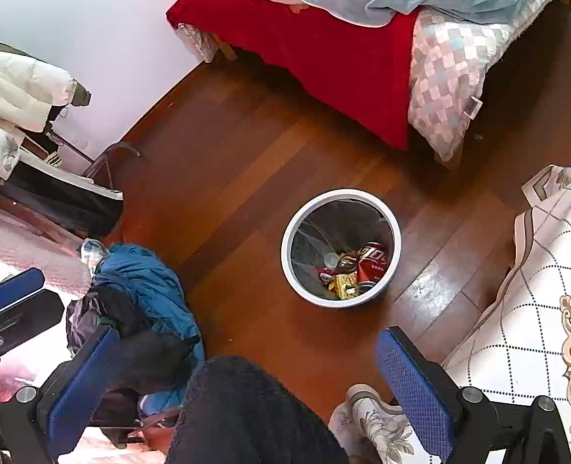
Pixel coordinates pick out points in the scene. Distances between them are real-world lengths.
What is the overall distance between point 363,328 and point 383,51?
26.72 inches

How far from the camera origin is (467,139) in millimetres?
850

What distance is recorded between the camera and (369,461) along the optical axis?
0.52 metres

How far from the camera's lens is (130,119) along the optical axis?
4.931ft

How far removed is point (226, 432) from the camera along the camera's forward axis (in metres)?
0.33

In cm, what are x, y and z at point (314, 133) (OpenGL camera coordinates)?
(11.2, 35.7, -107.9)

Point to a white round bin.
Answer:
(330, 298)

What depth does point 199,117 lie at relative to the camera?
1.39 m

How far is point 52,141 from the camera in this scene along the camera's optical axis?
33.45 inches

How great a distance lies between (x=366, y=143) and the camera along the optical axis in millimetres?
980

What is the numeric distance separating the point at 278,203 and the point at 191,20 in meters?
1.06

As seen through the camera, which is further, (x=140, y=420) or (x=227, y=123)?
(x=227, y=123)

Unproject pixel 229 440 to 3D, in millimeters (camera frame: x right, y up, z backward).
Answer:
(-64, -267, -323)

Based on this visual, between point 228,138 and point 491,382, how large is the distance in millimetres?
1220

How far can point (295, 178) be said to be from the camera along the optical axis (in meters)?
1.02

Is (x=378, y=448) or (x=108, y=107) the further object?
(x=108, y=107)

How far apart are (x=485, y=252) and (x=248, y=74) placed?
1306 mm

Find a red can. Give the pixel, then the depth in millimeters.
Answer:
[371, 261], 667 millimeters

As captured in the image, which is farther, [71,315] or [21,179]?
[71,315]
